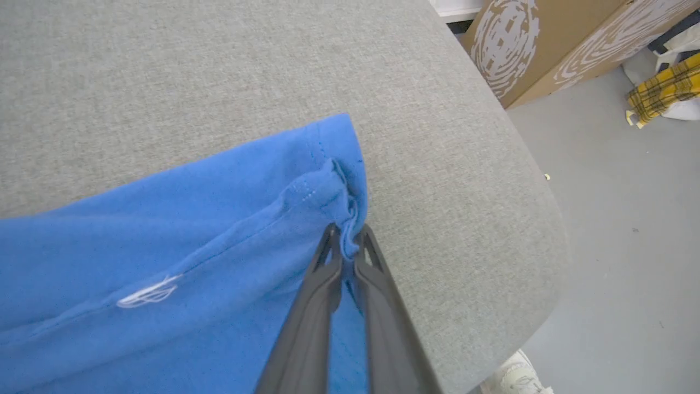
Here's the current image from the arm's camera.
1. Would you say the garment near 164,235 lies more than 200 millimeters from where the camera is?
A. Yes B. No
B
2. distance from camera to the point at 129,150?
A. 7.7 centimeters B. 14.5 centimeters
B
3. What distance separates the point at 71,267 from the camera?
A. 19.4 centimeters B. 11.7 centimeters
B
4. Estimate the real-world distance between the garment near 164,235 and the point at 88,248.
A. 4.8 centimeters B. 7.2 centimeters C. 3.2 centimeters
C
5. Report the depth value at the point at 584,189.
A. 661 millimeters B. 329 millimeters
A
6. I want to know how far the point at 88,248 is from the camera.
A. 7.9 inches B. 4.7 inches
B
